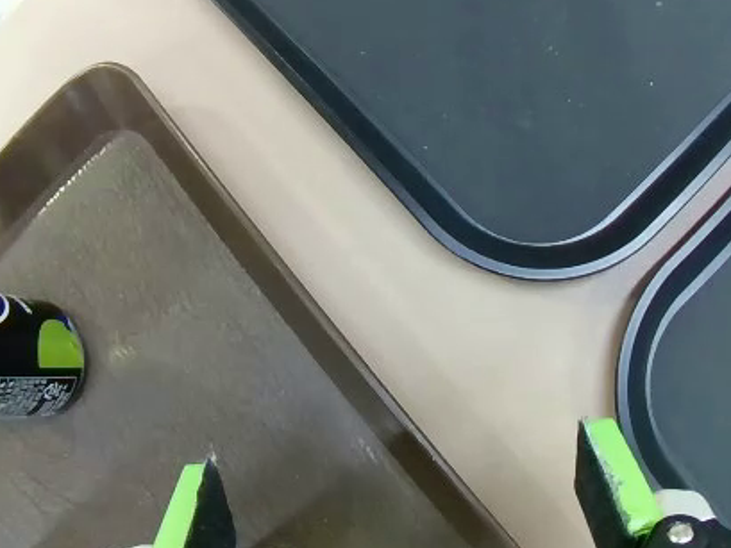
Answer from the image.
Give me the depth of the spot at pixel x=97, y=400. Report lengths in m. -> The spot at pixel x=97, y=400 sits about 0.262 m away.
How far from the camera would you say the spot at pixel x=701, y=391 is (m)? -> 0.222 m or so.
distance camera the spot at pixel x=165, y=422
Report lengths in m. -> The camera is 0.256 m from the spot at pixel x=165, y=422.
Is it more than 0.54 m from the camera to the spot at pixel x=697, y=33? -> no
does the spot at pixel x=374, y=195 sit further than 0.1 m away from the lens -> yes
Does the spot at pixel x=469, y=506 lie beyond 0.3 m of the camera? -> no
